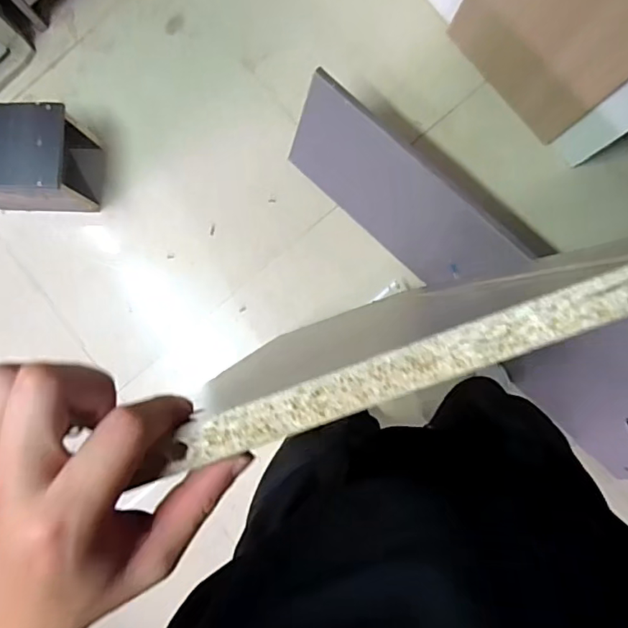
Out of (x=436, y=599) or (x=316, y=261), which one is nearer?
(x=436, y=599)

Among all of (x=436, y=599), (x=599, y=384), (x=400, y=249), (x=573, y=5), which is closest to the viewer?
(x=436, y=599)

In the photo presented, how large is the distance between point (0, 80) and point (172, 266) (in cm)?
64.4

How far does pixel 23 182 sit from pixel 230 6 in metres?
0.670

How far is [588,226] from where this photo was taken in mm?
1327

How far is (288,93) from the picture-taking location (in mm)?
1324

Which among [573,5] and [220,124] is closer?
[573,5]

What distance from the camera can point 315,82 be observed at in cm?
105.5

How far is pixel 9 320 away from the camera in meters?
1.316

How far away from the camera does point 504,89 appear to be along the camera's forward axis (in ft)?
4.167

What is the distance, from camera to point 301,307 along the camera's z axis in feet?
4.268

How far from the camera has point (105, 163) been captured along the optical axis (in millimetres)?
1350

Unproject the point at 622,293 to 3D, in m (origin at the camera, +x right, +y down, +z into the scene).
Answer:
(0.121, -0.009, 0.225)

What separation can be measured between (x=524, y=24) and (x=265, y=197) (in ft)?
2.153

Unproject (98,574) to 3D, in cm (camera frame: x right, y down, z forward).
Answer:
(-8.3, 9.9, 20.4)

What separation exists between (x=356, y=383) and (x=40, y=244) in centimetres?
130.3

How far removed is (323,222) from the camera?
51.49 inches

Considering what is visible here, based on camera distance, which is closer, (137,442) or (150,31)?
(137,442)

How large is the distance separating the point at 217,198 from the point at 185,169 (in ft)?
0.371

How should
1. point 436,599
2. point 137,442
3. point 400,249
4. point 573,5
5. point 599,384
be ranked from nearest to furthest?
1. point 137,442
2. point 436,599
3. point 573,5
4. point 599,384
5. point 400,249

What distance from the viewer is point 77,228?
4.326 ft

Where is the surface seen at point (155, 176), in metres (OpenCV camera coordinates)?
(-0.407, -0.355, 1.340)

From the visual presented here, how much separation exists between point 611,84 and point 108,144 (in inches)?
44.54
